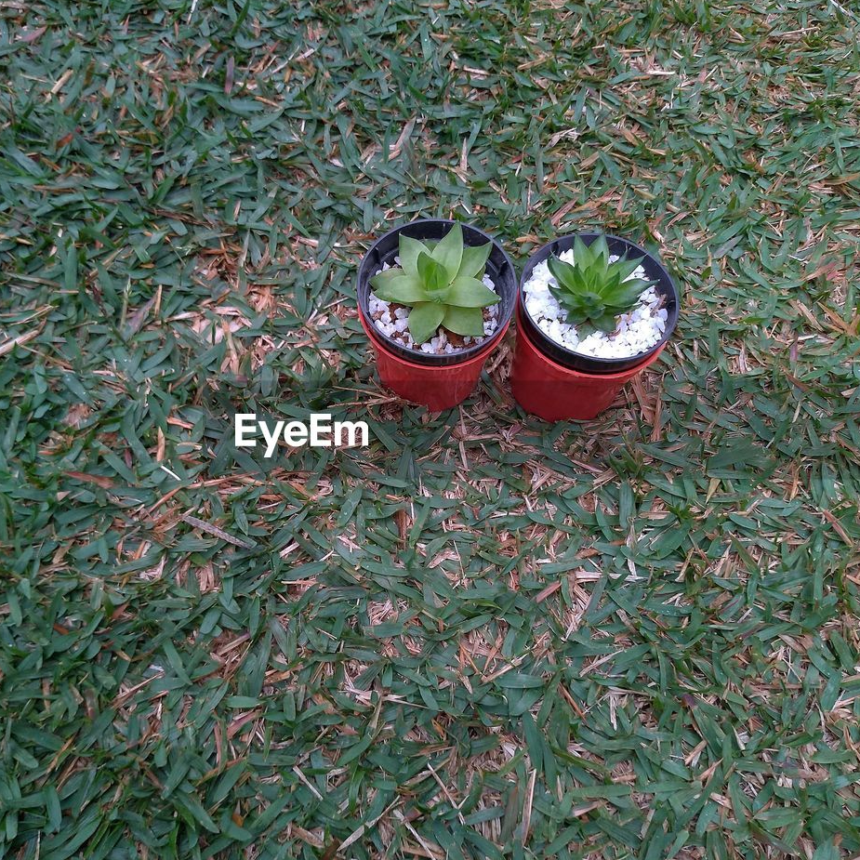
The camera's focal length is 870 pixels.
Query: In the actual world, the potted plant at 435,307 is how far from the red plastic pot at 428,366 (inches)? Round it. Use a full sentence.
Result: As the crow flies, the potted plant at 435,307 to the red plastic pot at 428,366 is 1 in.
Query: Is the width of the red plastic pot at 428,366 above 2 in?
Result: yes
